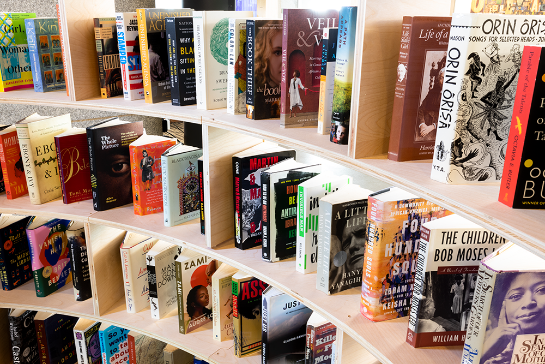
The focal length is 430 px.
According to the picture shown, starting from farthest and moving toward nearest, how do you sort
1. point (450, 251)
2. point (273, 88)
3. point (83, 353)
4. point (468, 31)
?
point (83, 353), point (273, 88), point (450, 251), point (468, 31)

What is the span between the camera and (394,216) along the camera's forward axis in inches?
35.0

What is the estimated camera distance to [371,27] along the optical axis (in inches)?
31.3

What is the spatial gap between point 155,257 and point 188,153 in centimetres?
37

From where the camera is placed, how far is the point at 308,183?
3.57ft

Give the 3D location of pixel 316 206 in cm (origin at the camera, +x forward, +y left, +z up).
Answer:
(110, -11, -6)

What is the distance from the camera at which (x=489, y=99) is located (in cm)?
71

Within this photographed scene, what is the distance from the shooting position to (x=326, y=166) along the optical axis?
2168mm

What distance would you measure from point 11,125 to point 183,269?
0.83 meters

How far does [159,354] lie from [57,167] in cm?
86

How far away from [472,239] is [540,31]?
37cm

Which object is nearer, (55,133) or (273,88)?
(273,88)

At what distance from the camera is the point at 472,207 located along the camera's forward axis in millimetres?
663

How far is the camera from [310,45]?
39.9 inches

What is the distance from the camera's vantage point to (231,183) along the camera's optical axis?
4.22ft

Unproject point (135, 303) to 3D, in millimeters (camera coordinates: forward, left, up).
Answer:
(1562, 494, -436)

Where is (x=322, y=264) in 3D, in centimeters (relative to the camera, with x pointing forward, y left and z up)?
(106, -12, -20)

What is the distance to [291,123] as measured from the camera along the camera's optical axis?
1060mm

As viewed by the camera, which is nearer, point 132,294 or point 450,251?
point 450,251

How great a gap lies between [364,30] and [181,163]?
30.9 inches

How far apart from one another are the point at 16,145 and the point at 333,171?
1315mm

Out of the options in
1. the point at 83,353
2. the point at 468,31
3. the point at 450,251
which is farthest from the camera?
the point at 83,353
